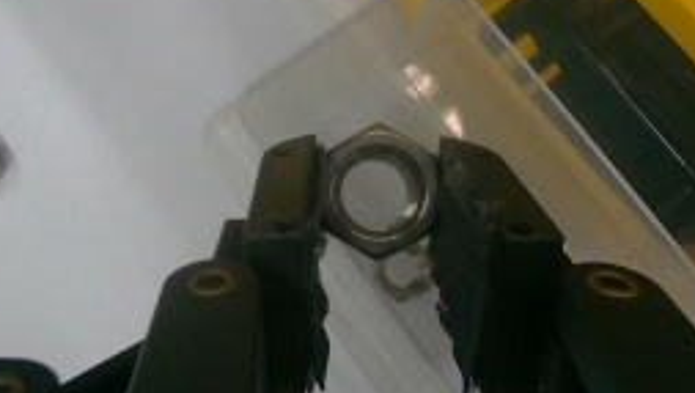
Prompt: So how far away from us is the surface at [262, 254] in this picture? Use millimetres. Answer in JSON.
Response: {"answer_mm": 68}

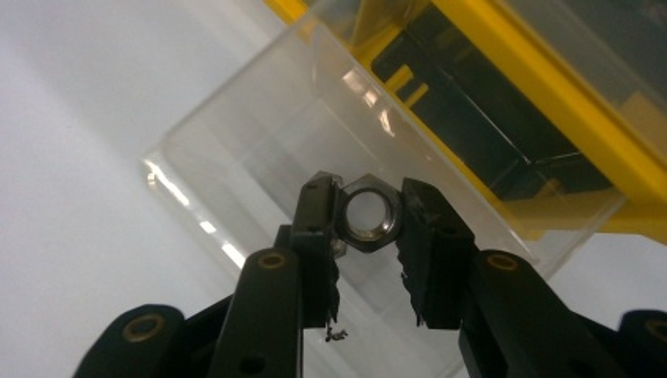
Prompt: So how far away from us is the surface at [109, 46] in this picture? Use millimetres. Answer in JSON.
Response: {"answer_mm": 210}

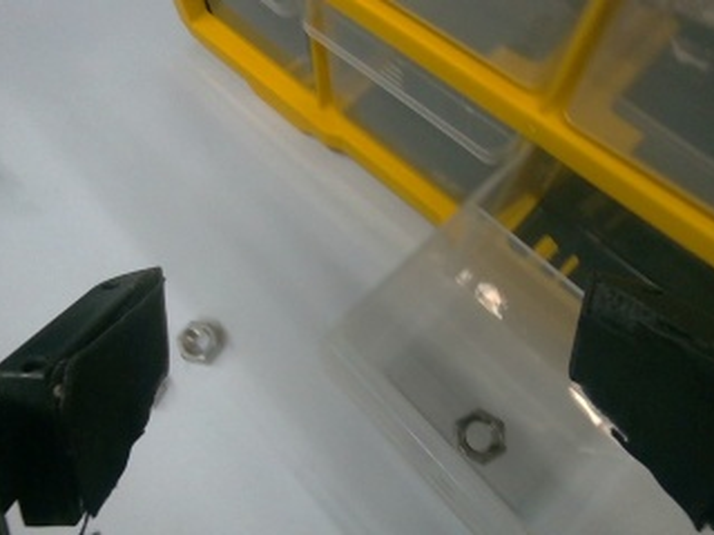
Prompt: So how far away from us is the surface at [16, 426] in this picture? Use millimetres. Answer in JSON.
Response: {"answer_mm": 59}

